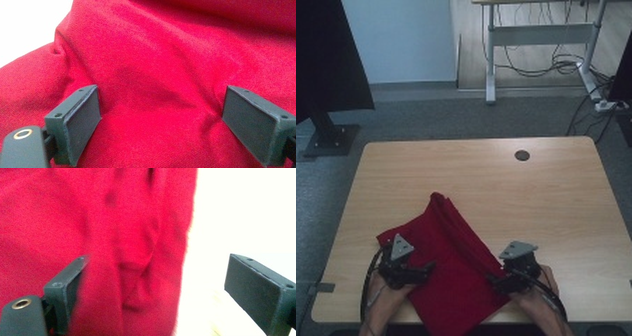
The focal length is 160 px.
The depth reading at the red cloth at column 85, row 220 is 0.11 m.
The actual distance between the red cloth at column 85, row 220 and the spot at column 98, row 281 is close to 0.05 m.
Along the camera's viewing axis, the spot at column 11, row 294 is 0.09 m out.
